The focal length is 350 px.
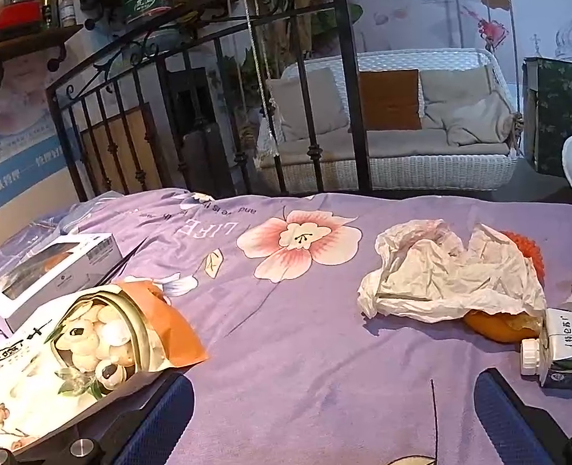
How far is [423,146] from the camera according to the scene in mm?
1312

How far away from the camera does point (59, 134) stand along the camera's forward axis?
1.294 m

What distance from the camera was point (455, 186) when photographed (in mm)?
1237

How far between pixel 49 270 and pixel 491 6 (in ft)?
8.817

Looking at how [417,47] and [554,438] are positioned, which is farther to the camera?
[417,47]

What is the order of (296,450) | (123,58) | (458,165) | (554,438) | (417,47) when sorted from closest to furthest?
(554,438) → (296,450) → (123,58) → (458,165) → (417,47)

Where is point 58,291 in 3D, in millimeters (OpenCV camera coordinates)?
(-342, 75, 438)

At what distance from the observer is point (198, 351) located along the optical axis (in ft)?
1.004

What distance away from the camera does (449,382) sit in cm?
21.5

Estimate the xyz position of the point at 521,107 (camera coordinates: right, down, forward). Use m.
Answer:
(1.611, -0.945, 1.958)

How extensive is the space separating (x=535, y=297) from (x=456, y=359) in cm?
7.9

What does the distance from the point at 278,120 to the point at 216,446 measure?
1704mm

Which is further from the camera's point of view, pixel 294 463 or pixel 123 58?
pixel 123 58

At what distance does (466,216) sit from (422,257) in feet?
0.480

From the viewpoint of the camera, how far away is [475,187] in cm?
120.1

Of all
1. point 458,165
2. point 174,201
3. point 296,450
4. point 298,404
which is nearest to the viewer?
point 296,450

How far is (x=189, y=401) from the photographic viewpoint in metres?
0.102

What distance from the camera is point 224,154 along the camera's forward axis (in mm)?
1797

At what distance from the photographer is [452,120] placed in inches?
54.26

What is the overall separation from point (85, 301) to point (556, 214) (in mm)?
555

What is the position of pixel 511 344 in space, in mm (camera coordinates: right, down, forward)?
(179, 87, 229)

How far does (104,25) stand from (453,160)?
1805 mm

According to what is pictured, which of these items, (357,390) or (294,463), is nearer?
(294,463)
